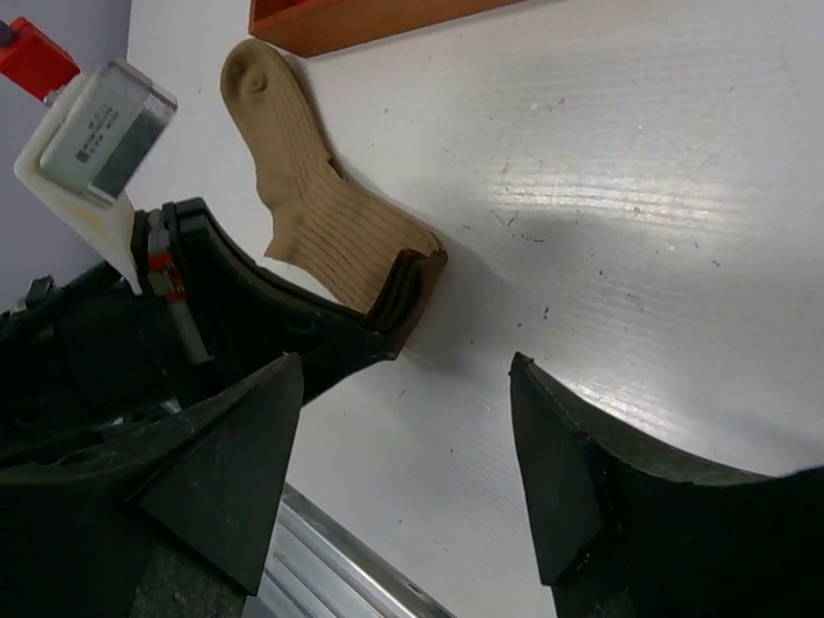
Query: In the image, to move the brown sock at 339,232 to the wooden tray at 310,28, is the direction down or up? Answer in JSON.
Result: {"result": "up"}
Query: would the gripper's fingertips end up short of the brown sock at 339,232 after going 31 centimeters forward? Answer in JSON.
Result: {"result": false}
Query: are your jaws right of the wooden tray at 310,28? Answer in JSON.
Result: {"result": true}
